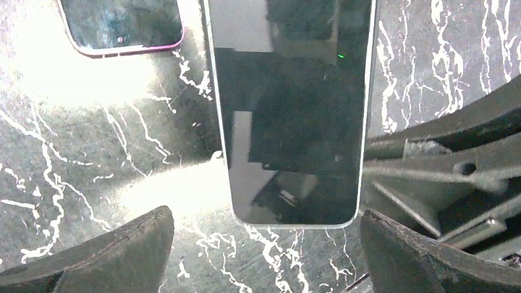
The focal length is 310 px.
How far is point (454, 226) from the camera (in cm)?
16.3
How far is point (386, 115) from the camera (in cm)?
33.3
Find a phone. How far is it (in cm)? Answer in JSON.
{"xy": [292, 47], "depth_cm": 12.7}
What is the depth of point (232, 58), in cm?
12.5
